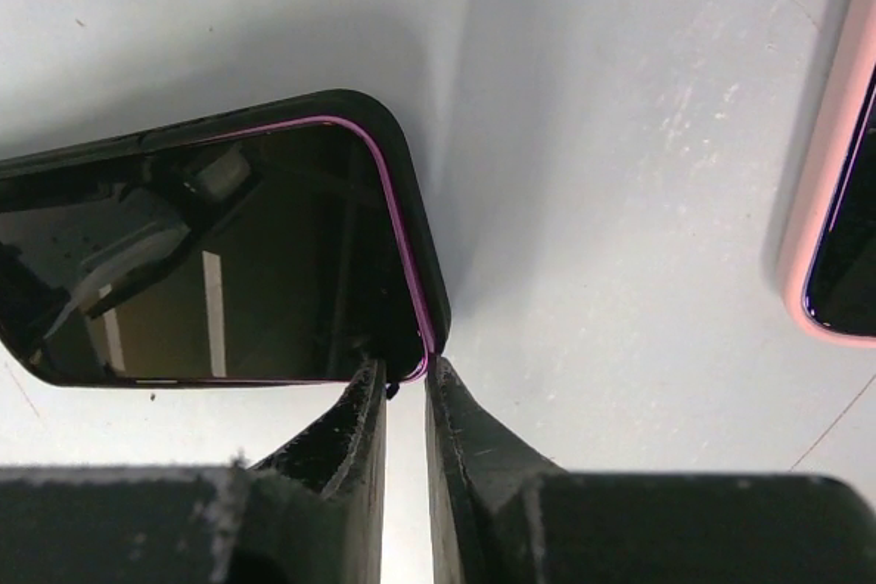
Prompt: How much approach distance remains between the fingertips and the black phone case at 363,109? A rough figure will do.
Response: 3 centimetres

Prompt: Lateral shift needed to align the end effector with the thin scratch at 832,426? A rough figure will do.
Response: right 11 centimetres

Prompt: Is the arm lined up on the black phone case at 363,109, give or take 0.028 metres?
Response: no

